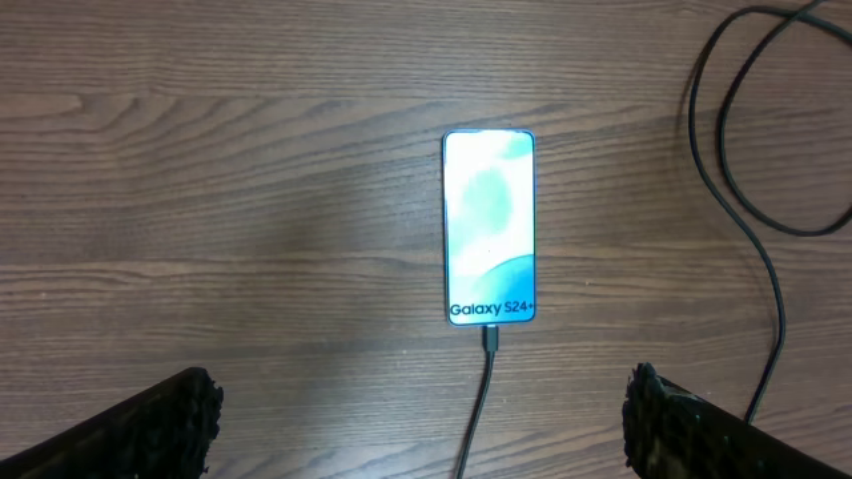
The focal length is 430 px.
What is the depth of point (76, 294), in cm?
32.2
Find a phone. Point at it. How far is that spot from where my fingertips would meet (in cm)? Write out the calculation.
Where the fingertips would meet: at (423, 393), depth ≈ 9.5 cm
Phone: at (489, 155), depth ≈ 34.6 cm
Ahead = object depth - fingertip depth = 34.6 - 9.5 = 25.1 cm
Right of the fingertips ≈ 5.0 cm
Down from the fingertips ≈ -10.2 cm
Total distance = √(ahead² + right² + down²) = √(25.1² + 5.0² + (-10.2)²) = 27.6 cm
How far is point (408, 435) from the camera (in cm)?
36.3
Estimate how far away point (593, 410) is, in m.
0.384
